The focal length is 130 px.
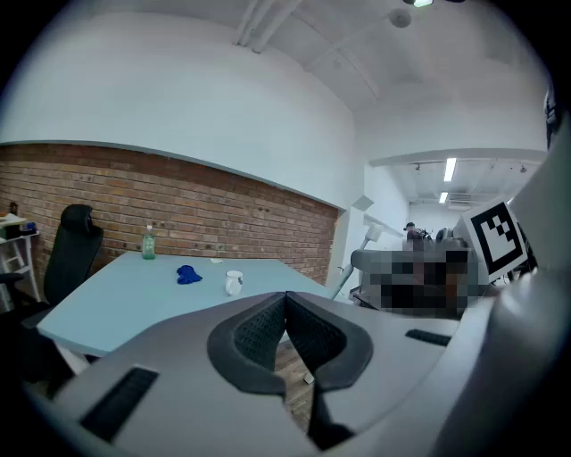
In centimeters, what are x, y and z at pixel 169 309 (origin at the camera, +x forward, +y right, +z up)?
(35.2, -41.7, -29.3)

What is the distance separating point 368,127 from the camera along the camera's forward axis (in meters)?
1.674

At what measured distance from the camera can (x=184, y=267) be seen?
2.035 ft

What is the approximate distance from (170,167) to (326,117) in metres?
1.759

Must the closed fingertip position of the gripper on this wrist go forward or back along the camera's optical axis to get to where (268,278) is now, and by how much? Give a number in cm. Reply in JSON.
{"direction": "forward", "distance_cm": 73.4}

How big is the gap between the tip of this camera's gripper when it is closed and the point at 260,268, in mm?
938

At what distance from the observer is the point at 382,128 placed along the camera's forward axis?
4.921ft

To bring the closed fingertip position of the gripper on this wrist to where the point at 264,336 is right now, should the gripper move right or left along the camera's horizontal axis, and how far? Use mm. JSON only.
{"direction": "left", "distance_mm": 23}

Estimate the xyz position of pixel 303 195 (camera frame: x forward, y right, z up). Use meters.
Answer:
(1.333, 0.181, 0.335)

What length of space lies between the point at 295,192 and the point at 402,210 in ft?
14.758

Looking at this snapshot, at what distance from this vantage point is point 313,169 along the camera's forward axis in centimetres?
131.2

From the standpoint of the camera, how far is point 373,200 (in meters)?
1.777

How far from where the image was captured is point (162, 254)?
75.9cm

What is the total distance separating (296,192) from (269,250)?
0.621 m

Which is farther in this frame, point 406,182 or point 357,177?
point 406,182

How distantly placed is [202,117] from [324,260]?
196.7 centimetres

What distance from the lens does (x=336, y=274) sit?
1.751 meters

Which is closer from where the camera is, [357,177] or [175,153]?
[175,153]

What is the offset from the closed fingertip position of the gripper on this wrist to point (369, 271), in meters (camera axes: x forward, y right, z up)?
(0.033, 0.093, 0.001)

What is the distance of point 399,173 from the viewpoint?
3384 mm

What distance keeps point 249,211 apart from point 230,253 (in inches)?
15.29

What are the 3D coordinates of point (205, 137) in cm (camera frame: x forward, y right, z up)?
(72.8, -54.0, 61.5)

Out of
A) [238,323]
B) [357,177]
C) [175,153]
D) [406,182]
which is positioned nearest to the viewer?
[238,323]

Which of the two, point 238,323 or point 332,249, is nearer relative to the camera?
point 238,323

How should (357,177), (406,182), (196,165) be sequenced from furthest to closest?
(406,182), (357,177), (196,165)

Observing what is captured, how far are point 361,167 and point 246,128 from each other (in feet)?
5.088

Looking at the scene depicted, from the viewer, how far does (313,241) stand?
1.625m
